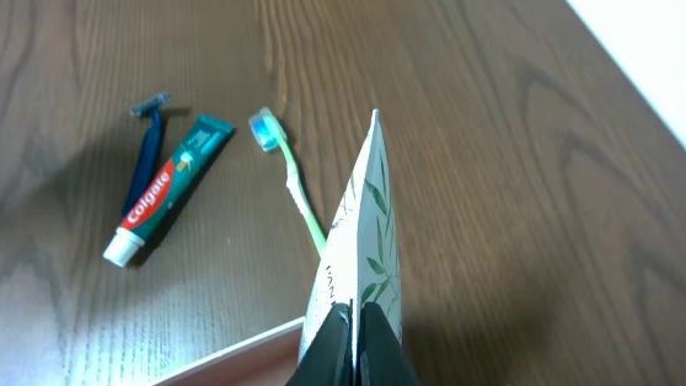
**Question:** Is the spot at column 47, row 58 at less than 70 cm from the camera? (Y/N)
**Answer:** Y.

**Question:** Guess how far the spot at column 666, row 69 is from the lens.
**Answer:** Around 35.0 cm.

**Question:** What's the straight distance from the spot at column 430, row 54 over to the spot at column 647, row 126?
**Answer:** Around 21.6 cm.

**Question:** For this image, determine the depth of the spot at column 486, row 299.
**Answer:** Around 29.3 cm.

**Question:** If I'm looking through this camera, how far away is the spot at column 112, row 357?
**Answer:** Around 27.9 cm.

